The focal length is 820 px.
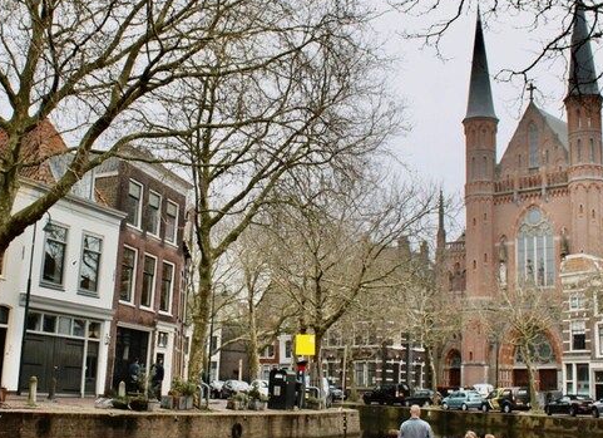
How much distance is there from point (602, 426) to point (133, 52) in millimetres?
33650

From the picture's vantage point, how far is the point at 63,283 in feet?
95.7

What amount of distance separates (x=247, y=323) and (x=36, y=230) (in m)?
31.2

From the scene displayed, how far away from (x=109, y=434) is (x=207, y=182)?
29.5 ft

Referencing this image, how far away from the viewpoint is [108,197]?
33302mm

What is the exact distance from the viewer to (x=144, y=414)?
21.7 m

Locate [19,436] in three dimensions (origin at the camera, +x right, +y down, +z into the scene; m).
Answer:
(-6.28, 4.83, 17.97)

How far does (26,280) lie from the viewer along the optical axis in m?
27.5

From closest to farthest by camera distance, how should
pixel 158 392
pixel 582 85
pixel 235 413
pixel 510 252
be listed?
pixel 582 85 < pixel 235 413 < pixel 158 392 < pixel 510 252

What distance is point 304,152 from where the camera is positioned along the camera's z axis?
2291cm

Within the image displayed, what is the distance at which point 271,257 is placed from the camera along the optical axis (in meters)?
40.2

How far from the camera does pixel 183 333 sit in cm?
4179

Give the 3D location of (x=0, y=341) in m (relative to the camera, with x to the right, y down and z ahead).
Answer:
(-9.83, 4.02, 26.27)

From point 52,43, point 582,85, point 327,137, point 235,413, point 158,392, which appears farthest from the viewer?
point 158,392

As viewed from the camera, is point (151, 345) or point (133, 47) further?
point (151, 345)

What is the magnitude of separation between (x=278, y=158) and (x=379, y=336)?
38.3 m

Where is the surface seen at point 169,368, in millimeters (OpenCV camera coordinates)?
(-6144, 6952, 37988)

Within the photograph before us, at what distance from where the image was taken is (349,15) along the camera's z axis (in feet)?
58.5

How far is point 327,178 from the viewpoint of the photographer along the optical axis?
78.5 ft

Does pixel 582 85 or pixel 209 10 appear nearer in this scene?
pixel 582 85

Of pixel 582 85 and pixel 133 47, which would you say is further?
pixel 133 47

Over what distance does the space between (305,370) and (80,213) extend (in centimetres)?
1182

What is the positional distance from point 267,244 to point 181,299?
204 inches
